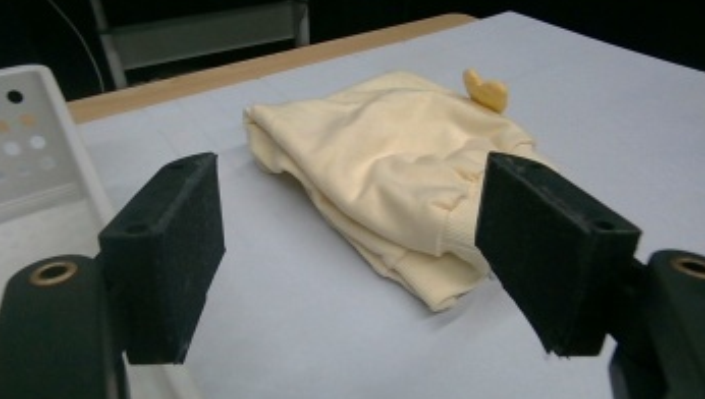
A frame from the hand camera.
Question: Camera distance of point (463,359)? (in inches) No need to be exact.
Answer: roughly 8 inches

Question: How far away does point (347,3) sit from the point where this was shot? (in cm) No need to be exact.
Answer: roughly 188 centimeters

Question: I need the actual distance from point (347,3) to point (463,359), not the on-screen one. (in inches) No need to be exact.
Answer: roughly 75 inches

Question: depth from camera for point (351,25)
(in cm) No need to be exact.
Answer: roughly 196 centimeters

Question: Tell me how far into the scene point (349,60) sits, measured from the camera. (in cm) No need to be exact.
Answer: roughly 50 centimeters

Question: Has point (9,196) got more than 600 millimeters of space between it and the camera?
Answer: nope

